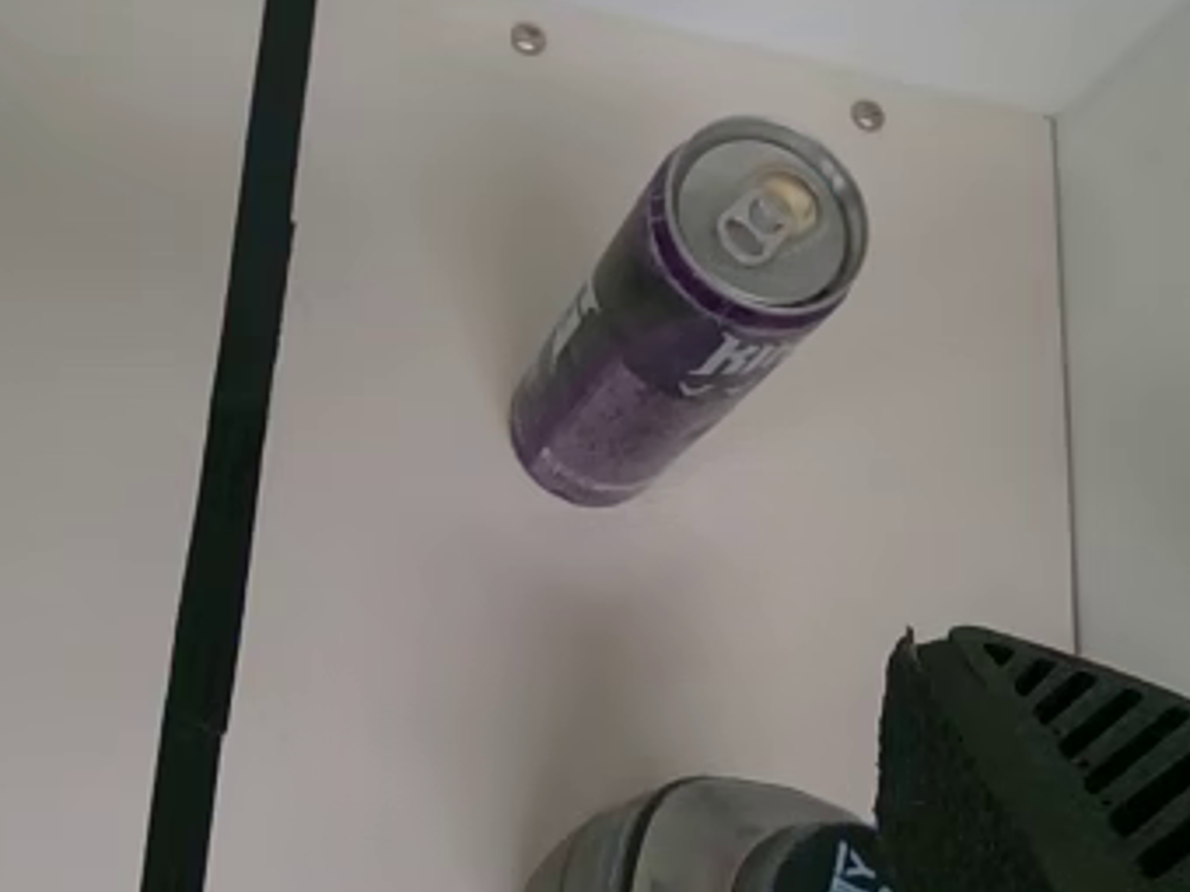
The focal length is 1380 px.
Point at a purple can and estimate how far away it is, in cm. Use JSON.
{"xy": [740, 246], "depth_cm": 33.7}
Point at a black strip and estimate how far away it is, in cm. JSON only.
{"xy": [211, 606], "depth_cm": 43.3}
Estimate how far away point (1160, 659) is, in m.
0.470
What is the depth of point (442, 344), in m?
0.476
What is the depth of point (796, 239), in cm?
34.1
